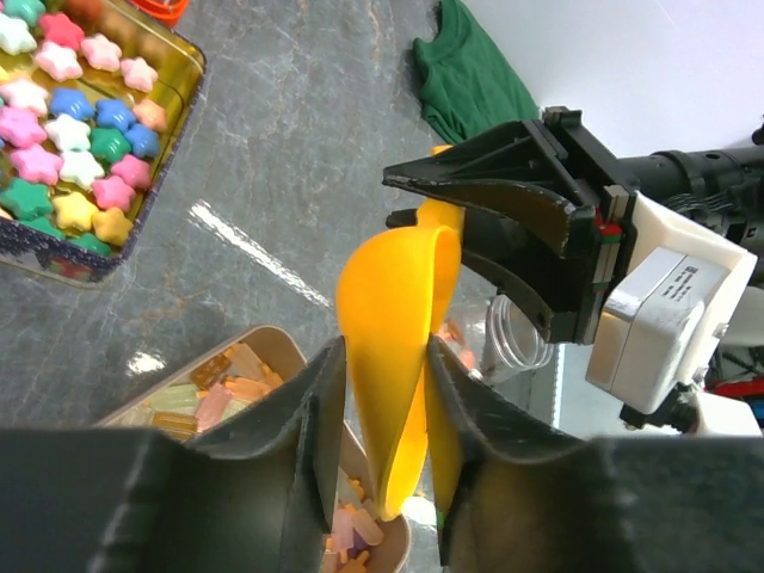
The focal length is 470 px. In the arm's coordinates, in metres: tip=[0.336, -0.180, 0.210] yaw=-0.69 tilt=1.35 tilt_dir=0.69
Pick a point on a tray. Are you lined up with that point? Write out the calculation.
Tray: at (30, 250)
Where the gripper would land if it went straight down: (383, 346)
Error right in the picture: about -0.101 m
Error up in the picture: about 0.071 m
Picture right, in the arm's axes = (cos(yaw), sin(yaw)) = (cos(-0.69), sin(-0.69)) = (0.771, -0.637)
Picture up, in the arm's axes = (-sin(yaw), cos(yaw)) = (0.637, 0.771)
Move = error right * picture right + error up * picture up = -0.101 * (0.771, -0.637) + 0.071 * (0.637, 0.771) = (-0.033, 0.119) m
Goal = tip + move = (0.336, -0.180) + (-0.033, 0.119) = (0.303, -0.061) m
Distance to move = sqrt((-0.033)^2 + 0.119^2) = 0.123 m
Lined up (within 0.02 m)? 0.123 >= 0.02, so no
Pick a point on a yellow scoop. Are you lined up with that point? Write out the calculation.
Yellow scoop: at (399, 279)
Where the gripper would land if it went straight down: (383, 346)
Error right in the picture: about -0.003 m
Error up in the picture: about 0.018 m
Picture right, in the arm's axes = (cos(yaw), sin(yaw)) = (cos(-0.69), sin(-0.69)) = (0.771, -0.637)
Picture up, in the arm's axes = (-sin(yaw), cos(yaw)) = (0.637, 0.771)
Move = error right * picture right + error up * picture up = -0.003 * (0.771, -0.637) + 0.018 * (0.637, 0.771) = (0.009, 0.016) m
Goal = tip + move = (0.336, -0.180) + (0.009, 0.016) = (0.345, -0.164) m
Distance to move = sqrt(0.009^2 + 0.016^2) = 0.018 m
Lined up (within 0.02 m)? 0.018 < 0.02, so yes
